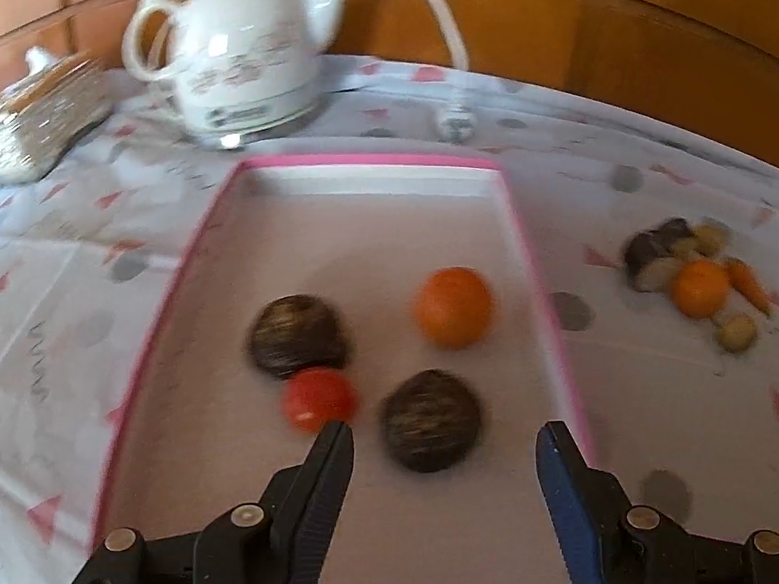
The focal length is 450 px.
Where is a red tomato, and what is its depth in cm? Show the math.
Location: (320, 398)
Endpoints: (282, 411), (354, 386)
Apparent size = sqrt((354 - 282)^2 + (411 - 386)^2) = 76 px
Real size ≈ 3.1 cm
Distance = focal length * real size / apparent size = 450 * 3.1 / 76 = 18.4 cm
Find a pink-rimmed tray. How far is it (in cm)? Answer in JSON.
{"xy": [543, 317], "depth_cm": 20.9}
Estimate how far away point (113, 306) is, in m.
0.22
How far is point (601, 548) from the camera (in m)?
0.07
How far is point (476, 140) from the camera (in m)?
0.39
